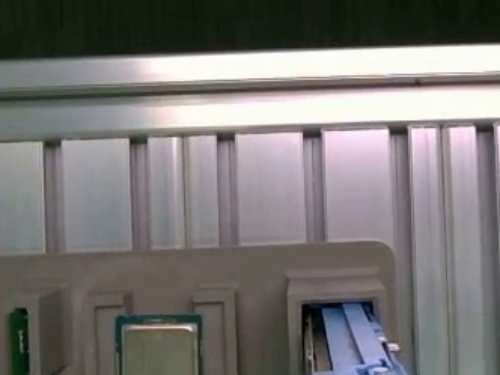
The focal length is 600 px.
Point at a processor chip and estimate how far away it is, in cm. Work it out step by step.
Pixel: (158, 345)
Opposite edges: (118, 359), (199, 359)
Apparent size = 199 − 118 = 81 px
Actual size ≈ 3.4 cm
Distance from the camera = focal length × actual size / apparent size = 600 × 3.4 / 81 = 25.2 cm
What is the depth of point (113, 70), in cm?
26.9
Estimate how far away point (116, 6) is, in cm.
107.9
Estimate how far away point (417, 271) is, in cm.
27.3
